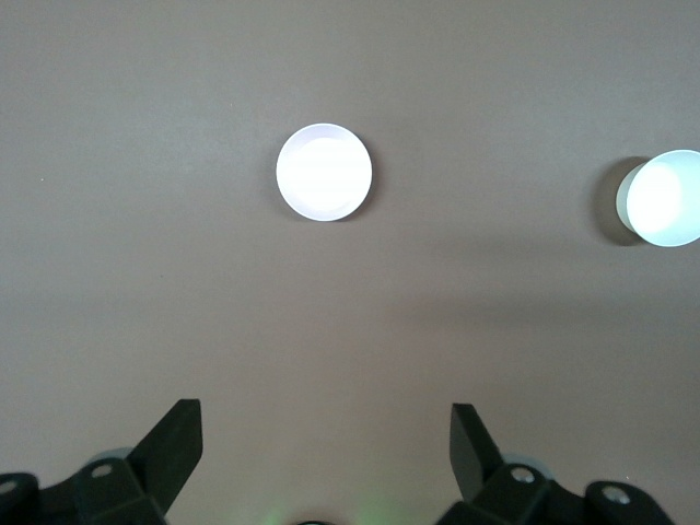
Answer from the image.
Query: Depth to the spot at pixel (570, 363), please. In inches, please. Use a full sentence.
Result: Relative to the camera, the spot at pixel (570, 363) sits at a depth of 24.0 in.
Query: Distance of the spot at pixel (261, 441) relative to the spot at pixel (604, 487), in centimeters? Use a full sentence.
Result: The spot at pixel (604, 487) and the spot at pixel (261, 441) are 61.7 cm apart.
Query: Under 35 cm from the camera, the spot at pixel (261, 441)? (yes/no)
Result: no
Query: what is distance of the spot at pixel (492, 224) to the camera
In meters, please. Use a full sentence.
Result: Along the camera's viewing axis, the spot at pixel (492, 224) is 0.578 m out.
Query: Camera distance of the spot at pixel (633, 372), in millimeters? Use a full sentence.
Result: In camera coordinates, the spot at pixel (633, 372) has a depth of 608 mm.
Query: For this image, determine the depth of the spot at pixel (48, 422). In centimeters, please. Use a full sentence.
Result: The z-distance from the camera to the spot at pixel (48, 422) is 64.9 cm.
